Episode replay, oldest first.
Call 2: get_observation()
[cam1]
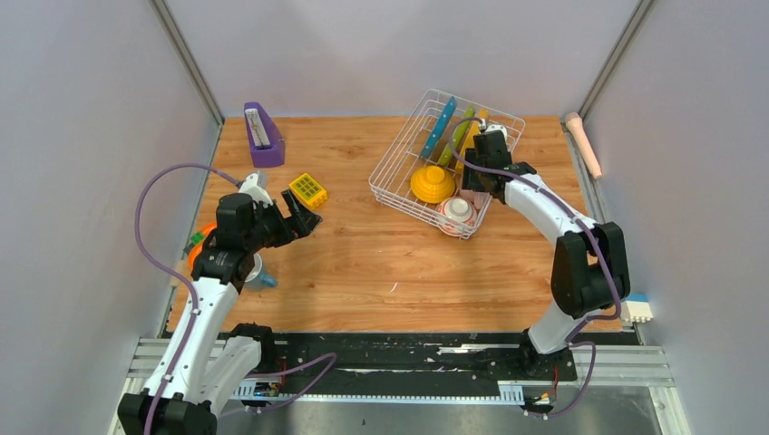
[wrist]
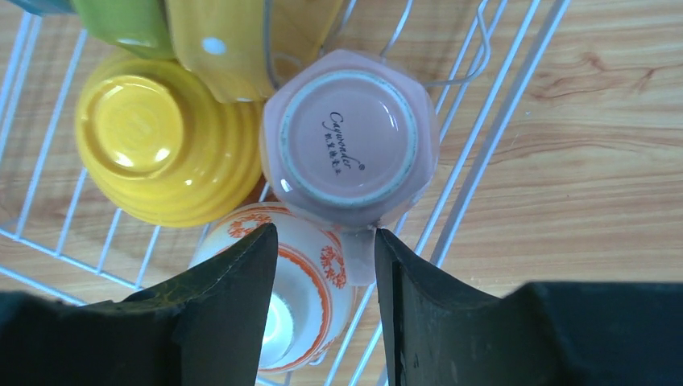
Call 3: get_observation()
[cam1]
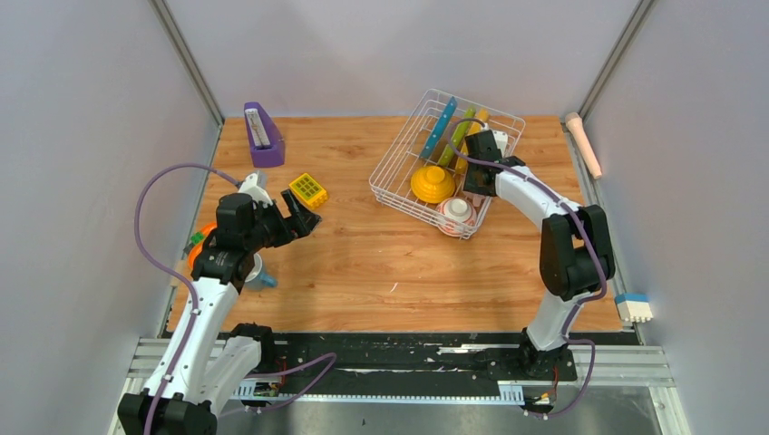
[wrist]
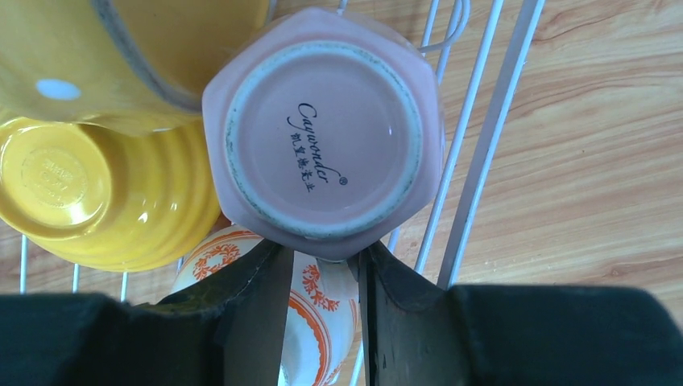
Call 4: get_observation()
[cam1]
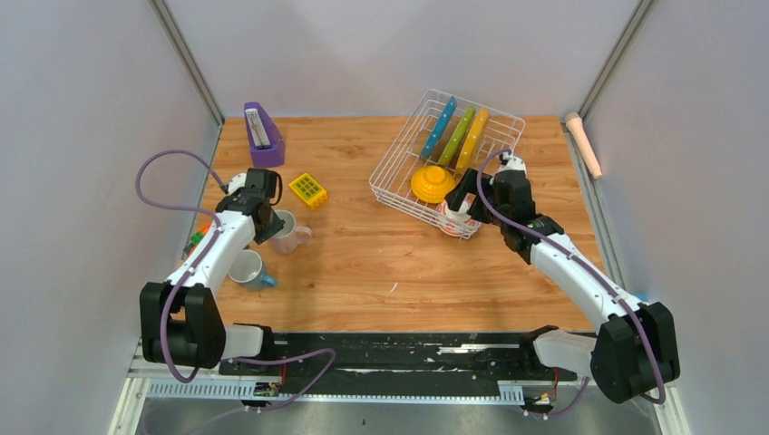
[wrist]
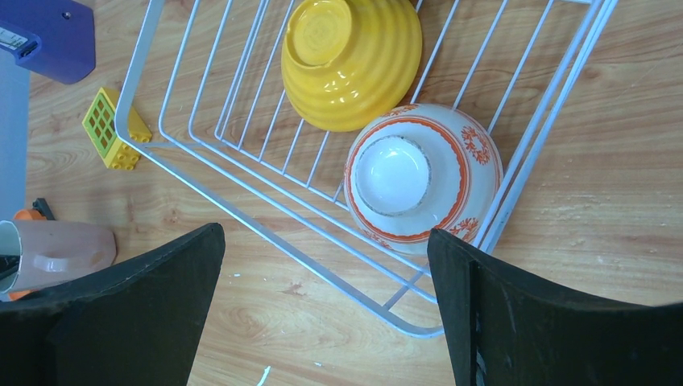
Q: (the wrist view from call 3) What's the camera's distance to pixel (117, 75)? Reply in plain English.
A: Close to 2.8 in.
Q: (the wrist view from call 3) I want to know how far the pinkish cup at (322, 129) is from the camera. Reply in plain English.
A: It's about 3.4 in away.
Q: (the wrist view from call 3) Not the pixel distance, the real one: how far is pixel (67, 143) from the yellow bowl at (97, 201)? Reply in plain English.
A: The distance is about 1.0 in.
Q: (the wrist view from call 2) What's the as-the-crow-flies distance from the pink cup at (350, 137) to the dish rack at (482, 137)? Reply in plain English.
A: My estimate is 6.7 in.
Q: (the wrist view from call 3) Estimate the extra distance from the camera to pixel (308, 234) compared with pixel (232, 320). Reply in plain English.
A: About 1.2 in further away.
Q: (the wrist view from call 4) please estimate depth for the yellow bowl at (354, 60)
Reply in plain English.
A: The depth is 9.5 in.
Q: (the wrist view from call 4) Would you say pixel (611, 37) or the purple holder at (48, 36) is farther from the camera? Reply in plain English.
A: My answer is the purple holder at (48, 36).
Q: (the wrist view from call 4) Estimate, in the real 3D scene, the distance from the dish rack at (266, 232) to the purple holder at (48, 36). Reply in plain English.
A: My estimate is 20.2 in.
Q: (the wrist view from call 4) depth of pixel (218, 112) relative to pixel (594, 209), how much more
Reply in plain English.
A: by 6.7 in
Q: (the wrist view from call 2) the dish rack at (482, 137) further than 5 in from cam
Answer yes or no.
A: Yes.
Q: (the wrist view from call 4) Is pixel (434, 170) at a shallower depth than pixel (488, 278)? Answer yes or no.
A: No.
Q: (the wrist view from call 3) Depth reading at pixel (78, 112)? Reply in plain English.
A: Roughly 3.0 in.
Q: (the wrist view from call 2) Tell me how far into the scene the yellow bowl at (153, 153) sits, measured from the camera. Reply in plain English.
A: About 7.2 in.
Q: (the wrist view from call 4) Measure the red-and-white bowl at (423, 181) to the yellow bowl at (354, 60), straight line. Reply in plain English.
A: Roughly 4.1 in.
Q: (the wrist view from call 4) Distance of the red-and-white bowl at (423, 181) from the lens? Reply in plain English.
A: It's roughly 7.7 in from the lens.
